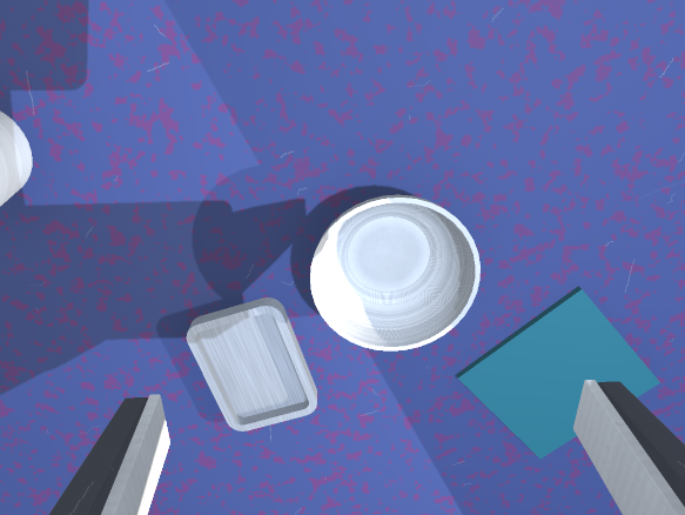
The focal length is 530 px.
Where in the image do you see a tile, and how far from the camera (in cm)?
[553,370], 38.3 cm

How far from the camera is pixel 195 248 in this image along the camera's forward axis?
342mm

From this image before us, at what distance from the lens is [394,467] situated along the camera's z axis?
0.422 metres

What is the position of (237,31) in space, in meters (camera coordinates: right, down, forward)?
(-0.058, -0.125, 0.291)

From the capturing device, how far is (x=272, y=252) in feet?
1.132

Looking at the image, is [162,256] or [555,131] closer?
[555,131]

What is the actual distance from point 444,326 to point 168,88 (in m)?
0.215

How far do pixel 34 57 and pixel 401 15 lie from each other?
20.5cm

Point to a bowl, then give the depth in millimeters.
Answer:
[395, 273], 349 millimeters

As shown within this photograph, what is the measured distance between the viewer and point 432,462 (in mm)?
421

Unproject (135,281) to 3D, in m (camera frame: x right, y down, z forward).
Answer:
(-0.137, 0.016, 0.350)

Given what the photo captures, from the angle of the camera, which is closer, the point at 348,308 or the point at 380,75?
the point at 380,75

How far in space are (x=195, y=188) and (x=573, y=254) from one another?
247 millimetres

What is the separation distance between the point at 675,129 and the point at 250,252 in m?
0.269

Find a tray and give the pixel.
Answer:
(253, 365)

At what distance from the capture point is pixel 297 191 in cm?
32.9

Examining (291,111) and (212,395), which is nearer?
(291,111)

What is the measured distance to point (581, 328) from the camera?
370 millimetres

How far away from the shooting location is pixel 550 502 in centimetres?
44.2

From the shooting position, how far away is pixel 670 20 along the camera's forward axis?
0.296 meters
